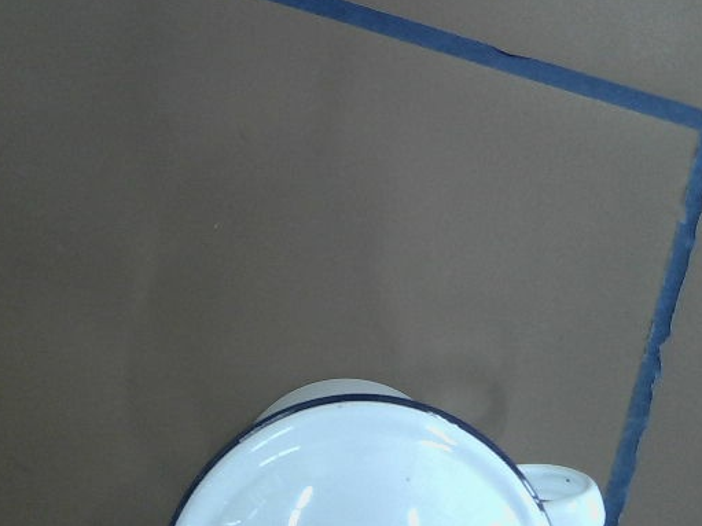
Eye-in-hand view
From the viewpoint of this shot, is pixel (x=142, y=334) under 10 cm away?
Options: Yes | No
No
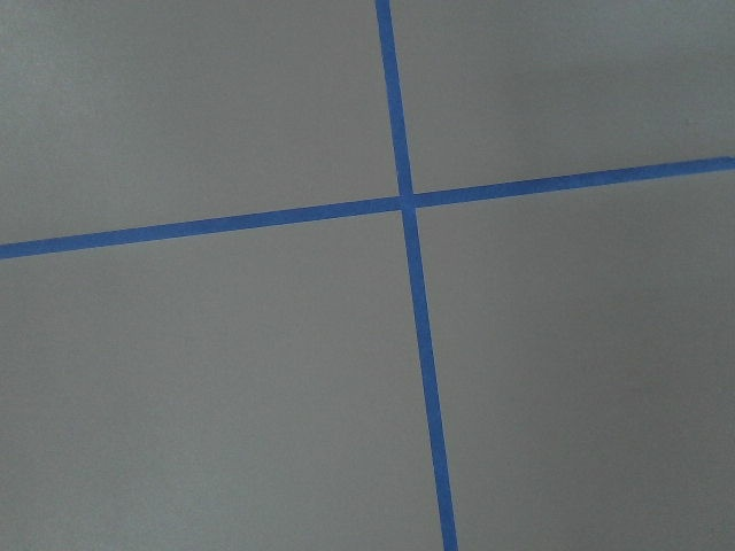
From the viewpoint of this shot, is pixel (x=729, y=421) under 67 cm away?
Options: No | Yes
Yes
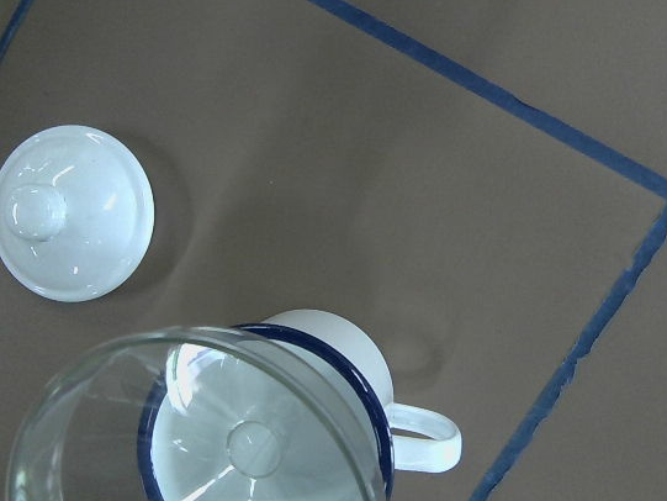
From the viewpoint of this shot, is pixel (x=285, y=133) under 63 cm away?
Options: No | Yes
Yes
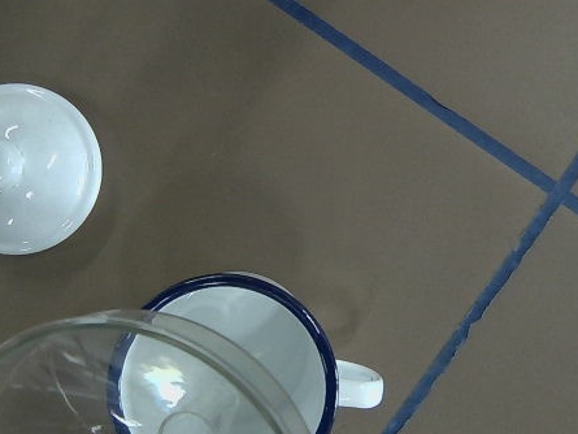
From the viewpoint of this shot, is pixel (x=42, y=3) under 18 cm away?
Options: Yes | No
No
